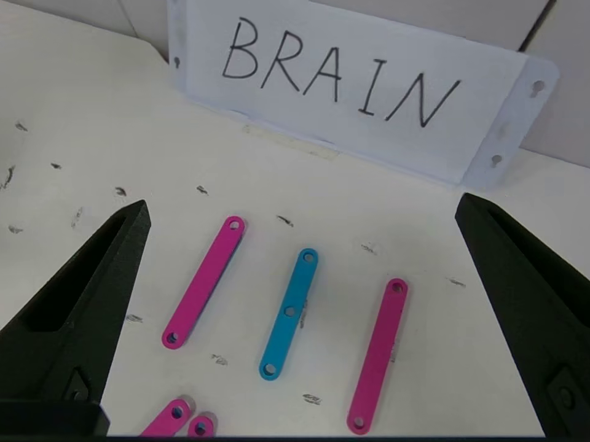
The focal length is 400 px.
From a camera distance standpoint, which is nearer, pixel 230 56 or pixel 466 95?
pixel 466 95

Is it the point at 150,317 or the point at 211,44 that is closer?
the point at 150,317

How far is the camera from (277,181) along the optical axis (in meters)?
0.396

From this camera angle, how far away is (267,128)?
41.9 cm

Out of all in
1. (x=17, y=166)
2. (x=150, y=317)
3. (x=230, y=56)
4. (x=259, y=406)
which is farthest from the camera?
(x=17, y=166)

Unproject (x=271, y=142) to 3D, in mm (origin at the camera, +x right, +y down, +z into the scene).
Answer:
(-25, -81, 412)

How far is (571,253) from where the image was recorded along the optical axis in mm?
358

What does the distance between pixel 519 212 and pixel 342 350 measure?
0.669 ft

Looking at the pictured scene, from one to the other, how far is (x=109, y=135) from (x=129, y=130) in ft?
0.078

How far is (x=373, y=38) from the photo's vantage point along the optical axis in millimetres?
336

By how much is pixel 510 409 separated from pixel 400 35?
0.305m

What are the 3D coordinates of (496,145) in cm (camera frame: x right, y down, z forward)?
(17.1, -6.4, 35.1)

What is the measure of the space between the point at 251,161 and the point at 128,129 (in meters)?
0.145

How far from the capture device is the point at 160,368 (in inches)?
13.10

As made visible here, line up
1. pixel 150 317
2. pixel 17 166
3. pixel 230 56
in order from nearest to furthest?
pixel 150 317
pixel 230 56
pixel 17 166

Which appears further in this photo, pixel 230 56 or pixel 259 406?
pixel 230 56

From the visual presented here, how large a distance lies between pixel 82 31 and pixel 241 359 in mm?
444

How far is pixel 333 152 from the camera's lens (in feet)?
1.329

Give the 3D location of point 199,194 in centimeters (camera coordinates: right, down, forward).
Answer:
(-9.6, -2.6, 39.4)

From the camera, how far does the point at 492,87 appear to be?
0.325 m

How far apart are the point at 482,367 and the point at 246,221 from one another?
0.769ft

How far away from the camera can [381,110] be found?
36.7 cm

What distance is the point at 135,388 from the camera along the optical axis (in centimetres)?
32.7
